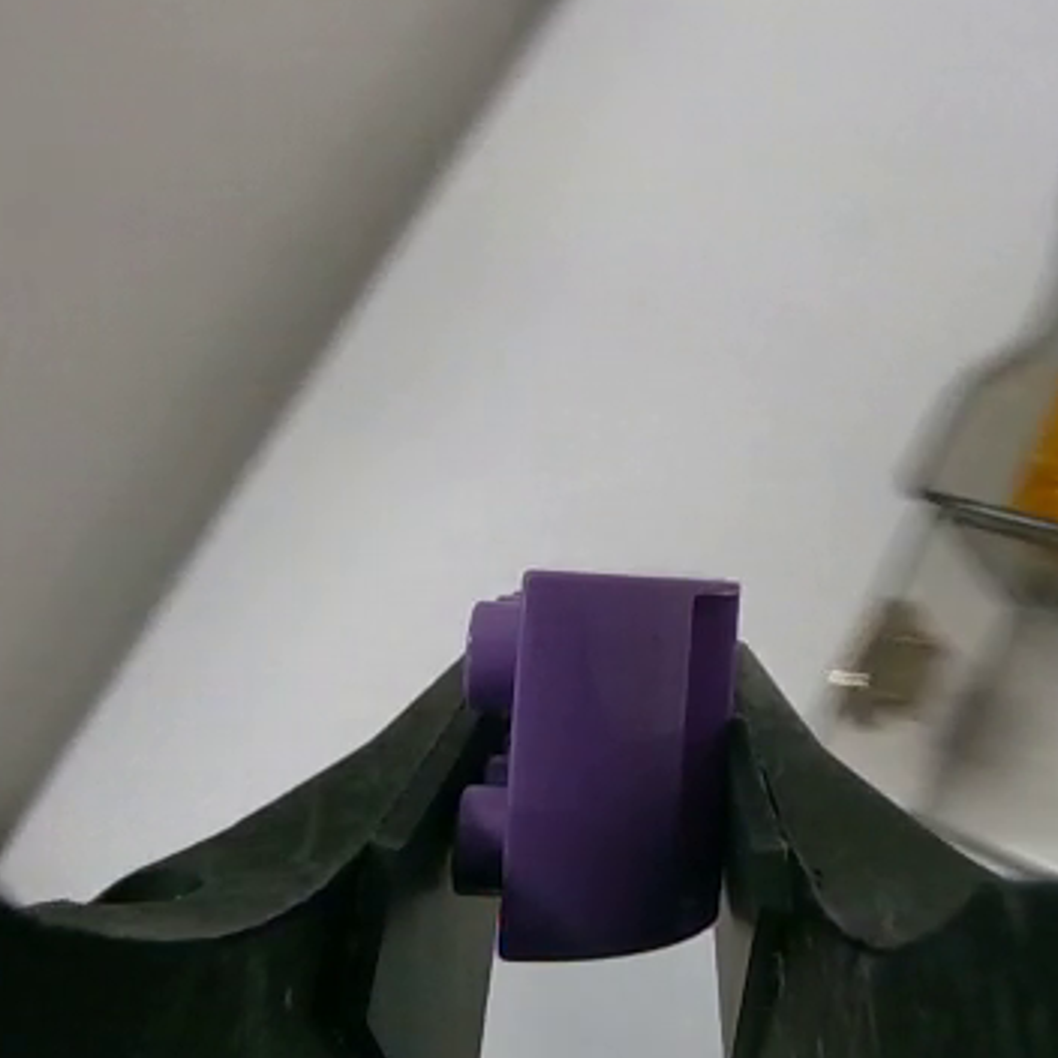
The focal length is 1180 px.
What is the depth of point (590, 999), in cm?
37.1
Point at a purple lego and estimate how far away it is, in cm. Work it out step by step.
Position in the image: (590, 828)
Edges: (583, 958), (605, 574)
Apparent span = sqrt((605 - 583)**2 + (958 - 574)**2) = 385 px
Actual span ~ 3.3 cm
Distance from the camera = focal length * actual span / apparent span = 1180 * 3.3 / 385 = 10.1 cm
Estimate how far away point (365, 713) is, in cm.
49.3
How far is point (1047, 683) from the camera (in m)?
0.340
